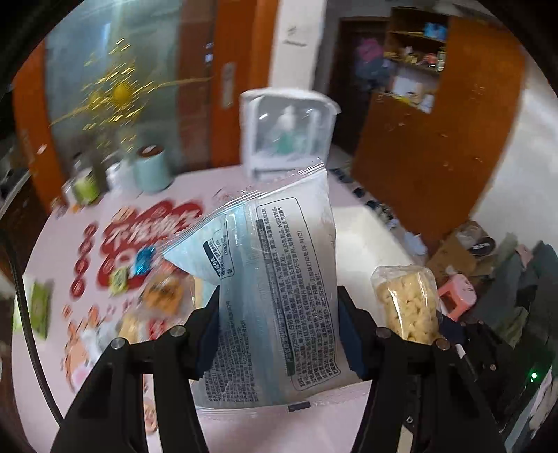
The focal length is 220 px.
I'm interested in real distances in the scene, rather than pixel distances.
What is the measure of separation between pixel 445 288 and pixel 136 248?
1645 mm

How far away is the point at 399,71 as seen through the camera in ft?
4.883

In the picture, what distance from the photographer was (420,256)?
1.557m

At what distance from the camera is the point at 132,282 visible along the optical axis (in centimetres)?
37.6

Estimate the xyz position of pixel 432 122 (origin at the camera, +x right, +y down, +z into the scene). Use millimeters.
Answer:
(1257, -928, 1220)

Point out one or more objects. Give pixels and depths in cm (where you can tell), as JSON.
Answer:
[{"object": "pink printed tablecloth", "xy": [70, 331]}, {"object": "pale blue snack packet", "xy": [276, 279], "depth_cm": 10.8}, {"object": "pink stool", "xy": [457, 296], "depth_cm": 98.4}, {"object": "puffed snack bag", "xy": [408, 307], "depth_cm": 15.0}]

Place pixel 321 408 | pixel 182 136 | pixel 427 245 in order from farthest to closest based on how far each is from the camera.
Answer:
pixel 427 245 > pixel 182 136 > pixel 321 408

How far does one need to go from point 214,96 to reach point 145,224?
456 millimetres

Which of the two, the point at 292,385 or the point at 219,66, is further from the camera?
the point at 219,66

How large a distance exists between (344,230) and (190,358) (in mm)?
526

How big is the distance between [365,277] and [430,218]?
1.539m

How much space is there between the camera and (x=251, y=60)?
19.77 inches

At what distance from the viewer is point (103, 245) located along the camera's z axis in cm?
42.7

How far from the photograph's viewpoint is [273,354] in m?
0.093

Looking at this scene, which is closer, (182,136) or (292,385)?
(292,385)

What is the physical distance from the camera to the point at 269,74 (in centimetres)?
55.7

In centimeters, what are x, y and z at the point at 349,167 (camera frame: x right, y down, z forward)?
(91.4, -87.9, 253.7)

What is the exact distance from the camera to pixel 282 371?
89 mm
